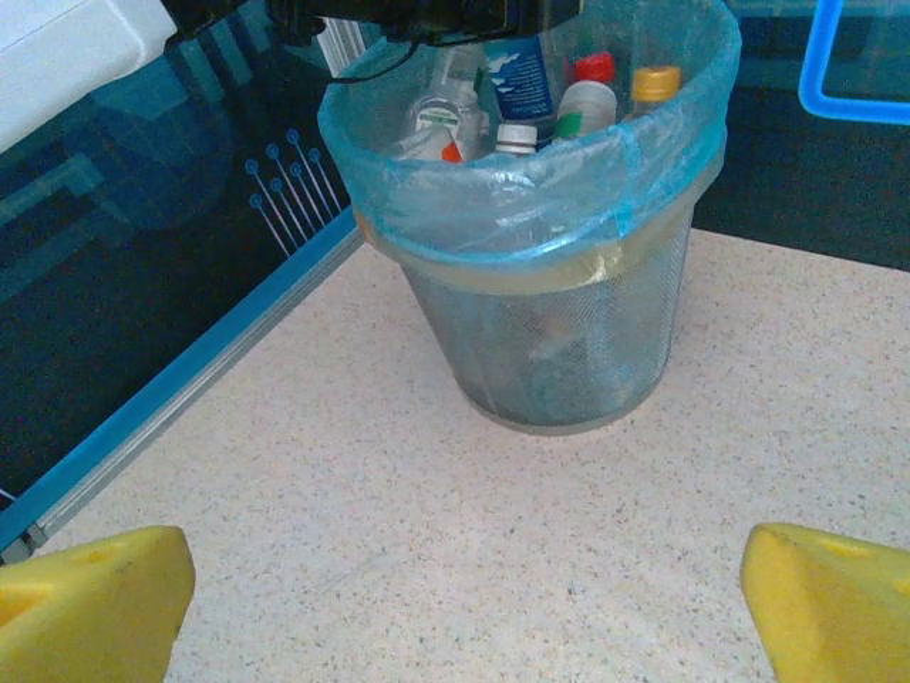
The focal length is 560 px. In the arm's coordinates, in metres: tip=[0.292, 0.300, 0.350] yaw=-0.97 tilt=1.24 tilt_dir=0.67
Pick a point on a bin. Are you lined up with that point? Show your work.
Bin: pixel (555, 342)
Going straight down, the gripper lands: below the picture
Error right in the picture ≈ 0.023 m
Error up in the picture ≈ 0.237 m
Picture right, in the arm's axes = (cos(yaw), sin(yaw)) = (cos(-0.97), sin(-0.97)) = (0.565, -0.825)
Picture up, in the arm's axes = (-sin(yaw), cos(yaw)) = (0.825, 0.565)
Move = error right * picture right + error up * picture up = 0.023 * (0.565, -0.825) + 0.237 * (0.825, 0.565) = (0.209, 0.115) m
Target = tip + move = (0.292, 0.300) + (0.209, 0.115) = (0.501, 0.415) m
Length of the move = sqrt(0.209^2 + 0.115^2) = 0.239 m
Lined up (within 0.02 m)? 0.239 >= 0.02, so no
